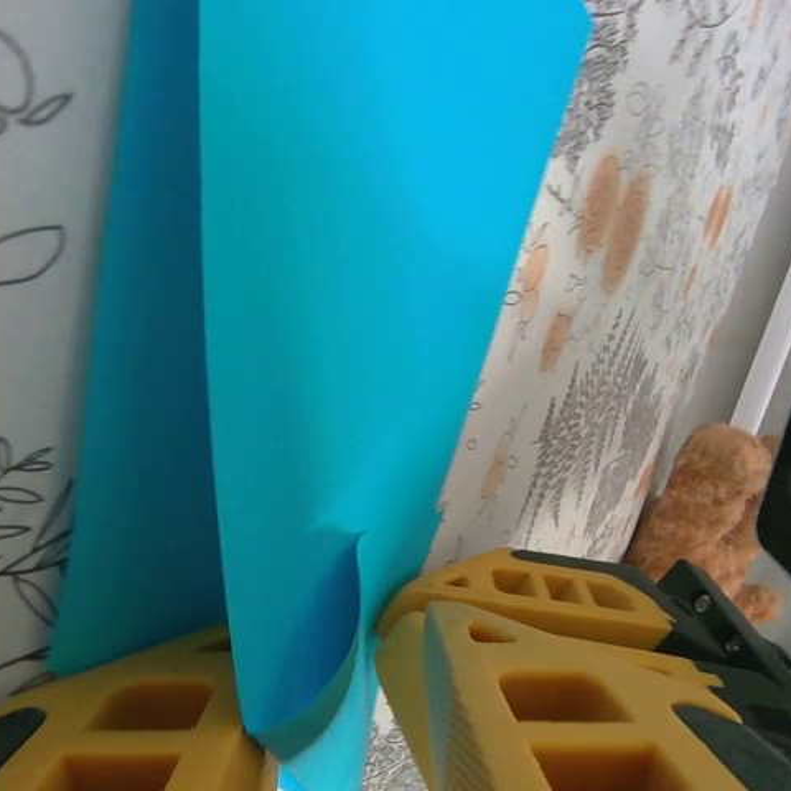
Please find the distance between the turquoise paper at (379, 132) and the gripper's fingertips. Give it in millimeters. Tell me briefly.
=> 70 millimeters, roughly.
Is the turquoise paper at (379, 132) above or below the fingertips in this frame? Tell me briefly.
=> The turquoise paper at (379, 132) appears above the fingertips in the frame.
